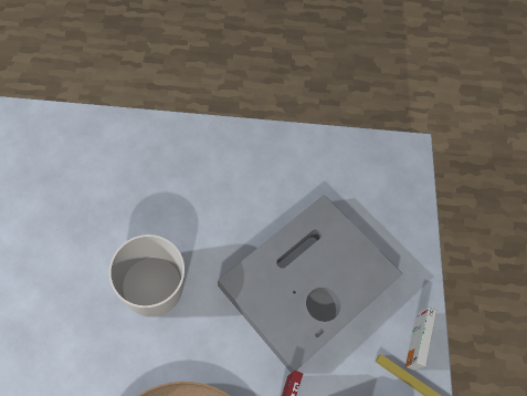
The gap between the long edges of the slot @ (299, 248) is 1.6 cm.
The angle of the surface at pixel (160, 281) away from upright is 90°.
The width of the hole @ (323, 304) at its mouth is 4.9 cm.
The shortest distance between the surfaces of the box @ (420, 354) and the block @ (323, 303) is 5.5 cm.
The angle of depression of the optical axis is 65°.
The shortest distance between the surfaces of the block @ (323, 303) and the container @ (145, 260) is 4.8 cm.
